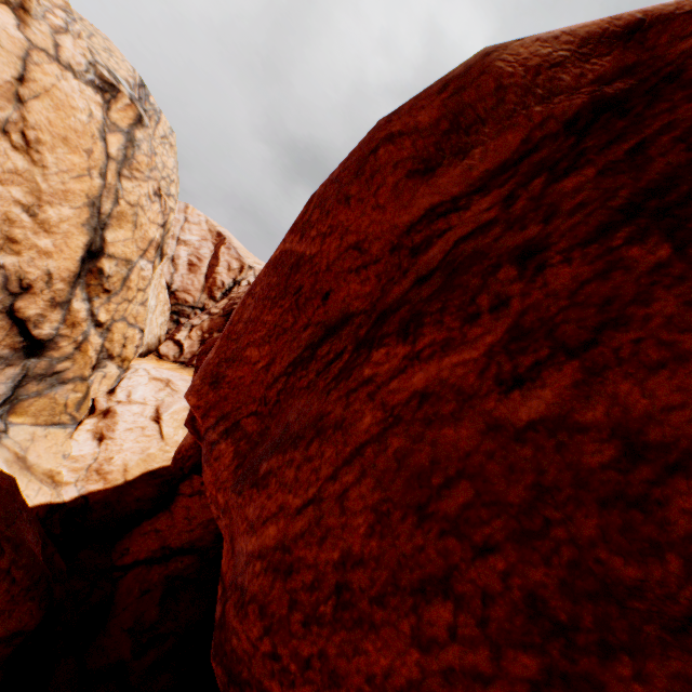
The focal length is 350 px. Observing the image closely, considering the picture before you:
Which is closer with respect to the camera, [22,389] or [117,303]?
[22,389]

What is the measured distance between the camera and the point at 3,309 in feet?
47.7

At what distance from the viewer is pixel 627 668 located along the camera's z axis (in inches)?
48.0

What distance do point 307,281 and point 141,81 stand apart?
85.1 feet

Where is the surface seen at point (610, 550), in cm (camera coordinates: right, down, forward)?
(101, 78, 132)

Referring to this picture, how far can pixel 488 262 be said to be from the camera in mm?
2246

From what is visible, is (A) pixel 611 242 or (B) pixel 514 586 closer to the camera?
(B) pixel 514 586

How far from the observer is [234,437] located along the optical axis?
3.89 metres

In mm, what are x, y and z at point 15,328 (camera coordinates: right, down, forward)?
(-14566, -787, 15258)

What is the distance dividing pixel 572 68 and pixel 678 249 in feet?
6.38

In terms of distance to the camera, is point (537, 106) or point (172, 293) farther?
point (172, 293)

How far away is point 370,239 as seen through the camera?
2.97 metres

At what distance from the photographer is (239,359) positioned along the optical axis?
13.5ft

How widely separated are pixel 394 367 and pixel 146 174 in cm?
2249

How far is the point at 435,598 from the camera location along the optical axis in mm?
1651

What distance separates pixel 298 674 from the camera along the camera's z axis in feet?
6.48

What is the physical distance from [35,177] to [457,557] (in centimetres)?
1973

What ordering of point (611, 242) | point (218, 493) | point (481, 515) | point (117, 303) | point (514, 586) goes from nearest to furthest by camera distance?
1. point (514, 586)
2. point (481, 515)
3. point (611, 242)
4. point (218, 493)
5. point (117, 303)

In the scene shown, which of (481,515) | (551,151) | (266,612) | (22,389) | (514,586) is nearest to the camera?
(514,586)

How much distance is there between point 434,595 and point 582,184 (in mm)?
2515

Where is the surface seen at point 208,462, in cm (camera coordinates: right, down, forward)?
(-170, 144, 427)

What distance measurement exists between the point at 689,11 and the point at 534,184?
1939 mm

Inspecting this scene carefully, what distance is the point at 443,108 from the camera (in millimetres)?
2799
